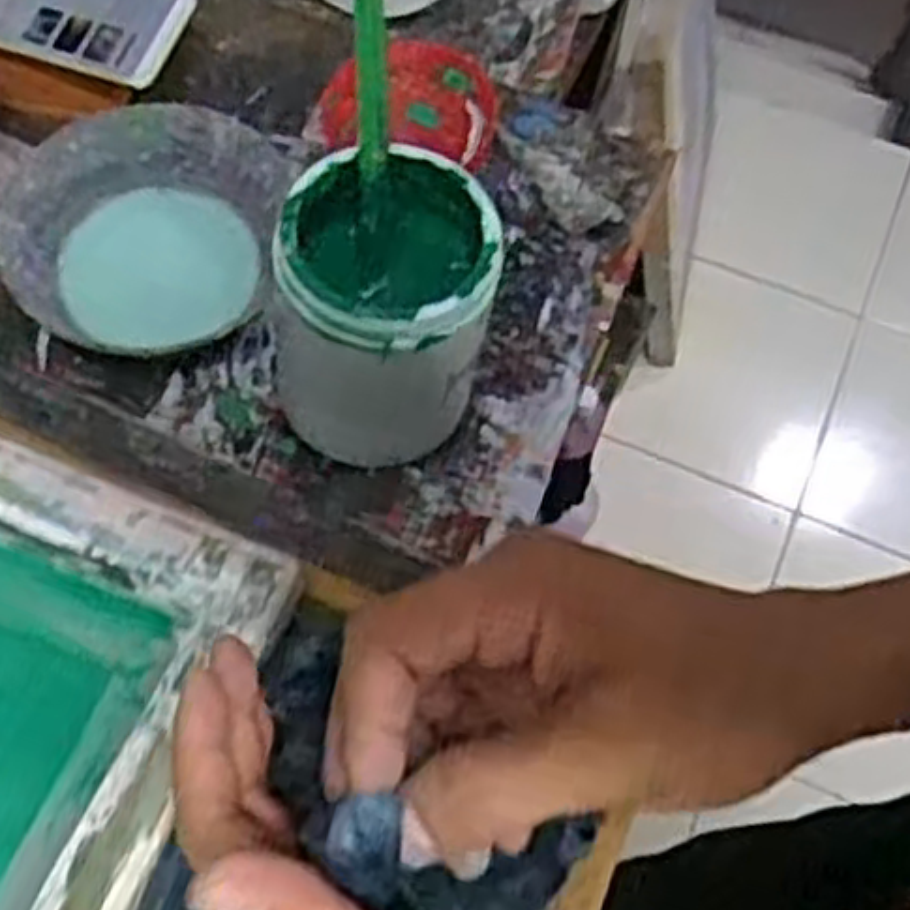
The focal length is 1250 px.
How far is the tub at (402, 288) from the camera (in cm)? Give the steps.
Edge pixels: (392, 145), (390, 468)
Real size ~ 15.7 cm
Apparent size = sqrt((392 - 390)**2 + (468 - 145)**2) = 323 px
Depth = focal length * real size / apparent size = 1250 * 15.7 / 323 = 60.8 cm
